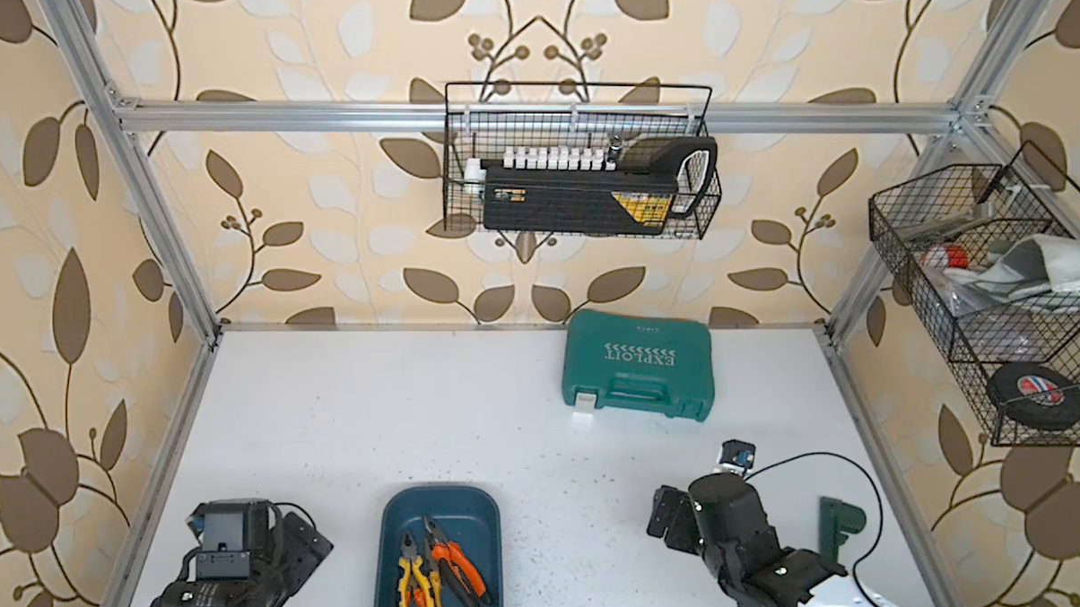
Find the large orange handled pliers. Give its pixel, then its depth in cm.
(456, 565), 91.7 cm
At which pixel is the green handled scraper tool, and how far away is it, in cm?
(837, 520), 95.9 cm
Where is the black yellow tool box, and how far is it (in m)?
(636, 196), 0.853 m
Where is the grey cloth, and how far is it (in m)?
(1041, 264), 0.649 m
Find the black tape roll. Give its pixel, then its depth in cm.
(1037, 397), 73.2 cm
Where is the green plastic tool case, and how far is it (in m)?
(611, 359), 1.122 m
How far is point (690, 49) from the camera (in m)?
0.88
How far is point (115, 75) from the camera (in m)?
0.92
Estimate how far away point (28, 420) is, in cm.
80.5
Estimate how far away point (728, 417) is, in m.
1.11
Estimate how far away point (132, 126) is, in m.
0.94
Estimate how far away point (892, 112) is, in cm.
93.6
